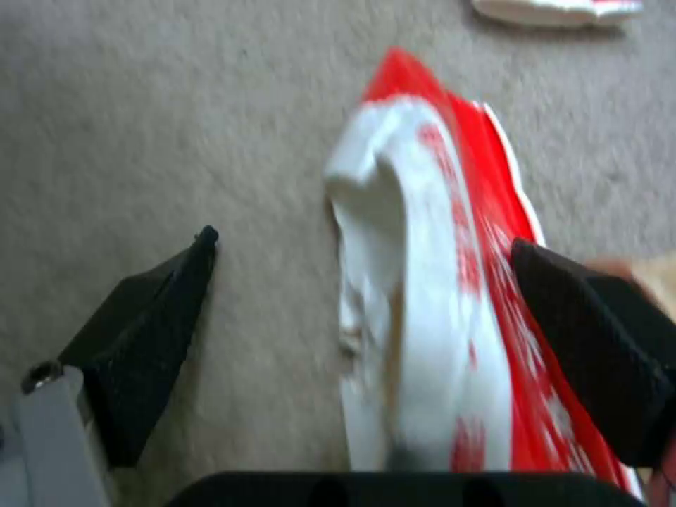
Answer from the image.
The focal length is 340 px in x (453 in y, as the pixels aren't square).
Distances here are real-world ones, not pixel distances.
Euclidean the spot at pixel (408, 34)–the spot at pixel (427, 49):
1.3 centimeters
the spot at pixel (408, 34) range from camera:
19.4 centimeters
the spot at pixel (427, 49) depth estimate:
19.4 centimeters
